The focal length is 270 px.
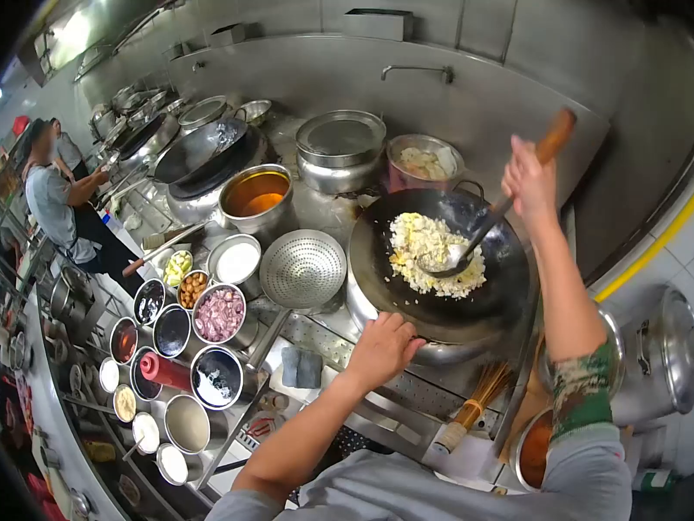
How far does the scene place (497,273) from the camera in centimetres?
62.6

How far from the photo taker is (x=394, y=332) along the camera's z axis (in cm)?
40.6

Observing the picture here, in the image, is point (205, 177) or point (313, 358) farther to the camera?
point (205, 177)

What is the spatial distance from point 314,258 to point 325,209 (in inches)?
10.91

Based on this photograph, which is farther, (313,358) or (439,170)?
(439,170)

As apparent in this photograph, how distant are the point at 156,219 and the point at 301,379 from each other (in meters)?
1.052

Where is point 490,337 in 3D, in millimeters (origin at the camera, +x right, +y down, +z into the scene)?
(404, 220, 658)

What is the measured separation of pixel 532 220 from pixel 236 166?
960 mm

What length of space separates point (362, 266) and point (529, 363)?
1.733 ft

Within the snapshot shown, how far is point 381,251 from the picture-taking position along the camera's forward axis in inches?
26.60

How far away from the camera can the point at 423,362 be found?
0.654 meters

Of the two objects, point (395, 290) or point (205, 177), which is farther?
point (205, 177)

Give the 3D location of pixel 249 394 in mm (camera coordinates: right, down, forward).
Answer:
(-262, 348, 606)

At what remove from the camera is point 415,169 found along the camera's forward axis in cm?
96.8

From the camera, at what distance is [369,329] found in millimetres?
431

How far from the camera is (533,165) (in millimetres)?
256

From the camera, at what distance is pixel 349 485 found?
28.7cm

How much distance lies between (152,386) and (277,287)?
497 mm

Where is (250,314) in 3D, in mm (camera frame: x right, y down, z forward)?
(-268, 147, 695)

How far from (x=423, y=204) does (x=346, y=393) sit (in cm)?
55.9

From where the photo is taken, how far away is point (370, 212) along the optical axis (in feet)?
2.278
